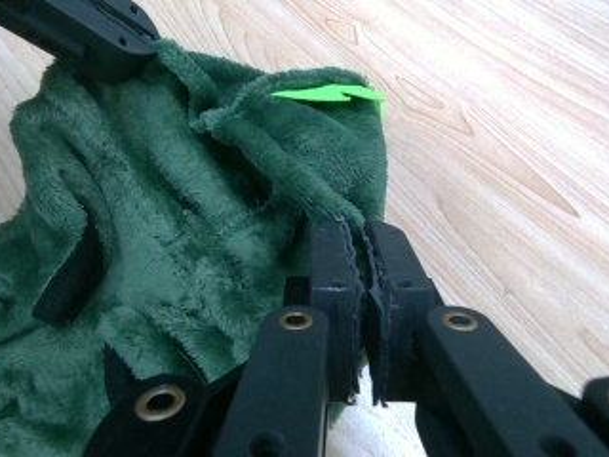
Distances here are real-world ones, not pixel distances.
<question>Say how far the spot at (417, 126) is from the spot at (589, 39).</question>
<answer>Approx. 6.0 in.</answer>
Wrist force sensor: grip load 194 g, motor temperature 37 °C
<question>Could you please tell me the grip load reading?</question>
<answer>The grip load reading is 194 g.</answer>
<question>What's the distance to the fabric at (335, 204) from the camera position?</question>
<answer>Approx. 3.9 in.</answer>
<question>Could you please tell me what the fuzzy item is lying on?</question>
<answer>A light wood-grain surface</answer>
<question>depth of the point at (155, 237)</question>
<answer>Approx. 5.2 in.</answer>
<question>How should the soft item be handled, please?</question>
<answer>Grip a fold and lift gently</answer>
<question>Of the two, the spot at (214, 111) and the spot at (417, 126), which is closest to the camera?</question>
<answer>The spot at (214, 111).</answer>
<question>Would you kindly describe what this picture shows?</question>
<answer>Black gripper fingers are holding a fuzzy dark green fabric item with a bright green piece on it, over a light wood-grain surface.</answer>
